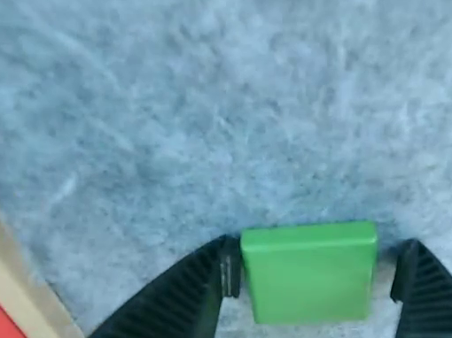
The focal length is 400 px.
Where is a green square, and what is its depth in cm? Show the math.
Location: (309, 269)
Edges: (247, 278), (373, 269)
Span in pixels = √((373 − 247)² + (278 − 269)²) = 126 px
Real span ≈ 3.4 cm
Depth = focal length × real span ÷ span in pixels = 400 × 3.4 ÷ 126 = 10.8 cm
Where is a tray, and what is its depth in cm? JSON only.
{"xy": [6, 288], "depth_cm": 11.3}
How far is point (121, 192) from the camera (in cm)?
10.3
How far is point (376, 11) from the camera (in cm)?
7.7
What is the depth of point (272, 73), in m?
0.084
